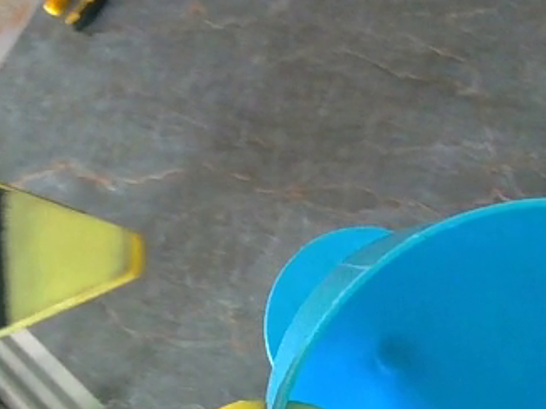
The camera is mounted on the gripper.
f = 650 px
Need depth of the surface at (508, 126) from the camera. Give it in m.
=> 0.368 m or so.
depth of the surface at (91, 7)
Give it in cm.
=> Estimated at 54.0 cm.
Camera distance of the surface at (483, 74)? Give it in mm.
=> About 383 mm.
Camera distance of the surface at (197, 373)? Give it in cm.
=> Looks like 41.2 cm.
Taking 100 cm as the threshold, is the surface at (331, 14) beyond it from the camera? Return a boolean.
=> False
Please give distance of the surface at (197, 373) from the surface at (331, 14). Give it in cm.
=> That's roughly 25.3 cm.
